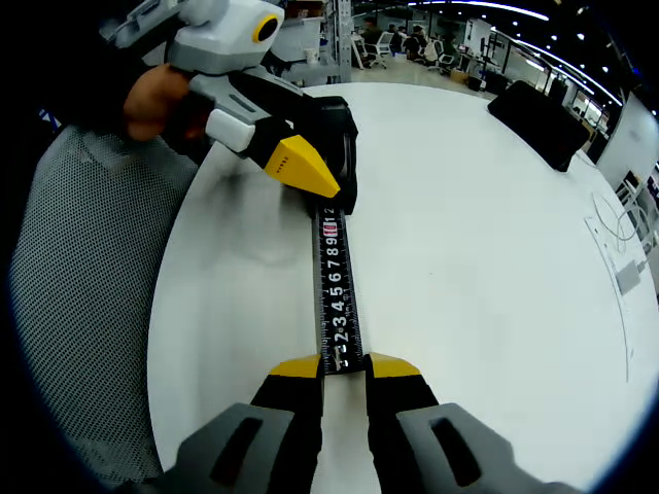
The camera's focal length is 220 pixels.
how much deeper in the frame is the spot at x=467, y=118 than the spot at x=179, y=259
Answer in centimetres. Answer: Close to 12.9 cm.
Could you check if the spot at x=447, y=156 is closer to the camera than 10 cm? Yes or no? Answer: No
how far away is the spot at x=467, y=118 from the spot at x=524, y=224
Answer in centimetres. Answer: ~25.9 cm
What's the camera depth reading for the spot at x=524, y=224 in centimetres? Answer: It's 16.9 cm away.
